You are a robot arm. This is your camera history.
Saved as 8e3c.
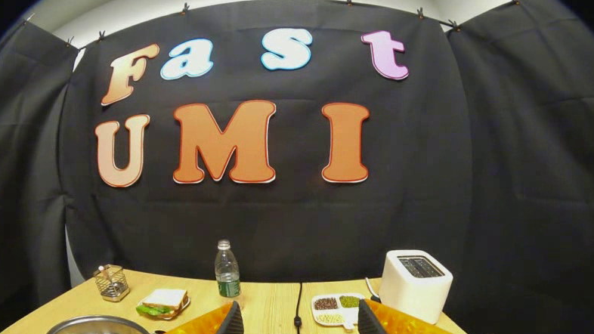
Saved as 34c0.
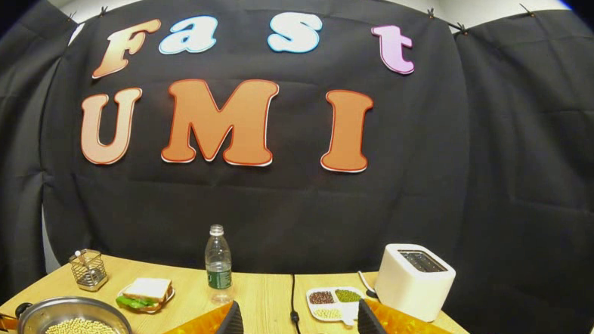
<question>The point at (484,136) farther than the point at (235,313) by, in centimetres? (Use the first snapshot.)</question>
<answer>Approx. 61.4 centimeters</answer>
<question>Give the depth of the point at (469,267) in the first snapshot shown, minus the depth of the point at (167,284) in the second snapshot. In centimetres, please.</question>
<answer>22.0 centimeters</answer>
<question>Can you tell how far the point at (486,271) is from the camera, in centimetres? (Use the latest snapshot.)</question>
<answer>Approx. 60.8 centimeters</answer>
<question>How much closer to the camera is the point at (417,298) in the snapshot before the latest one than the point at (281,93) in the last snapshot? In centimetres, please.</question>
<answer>37.3 centimeters</answer>
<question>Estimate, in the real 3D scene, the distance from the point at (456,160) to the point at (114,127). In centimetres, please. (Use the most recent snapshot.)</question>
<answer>Approx. 129.2 centimeters</answer>
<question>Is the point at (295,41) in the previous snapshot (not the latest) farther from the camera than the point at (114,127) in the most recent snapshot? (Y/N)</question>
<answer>Y</answer>
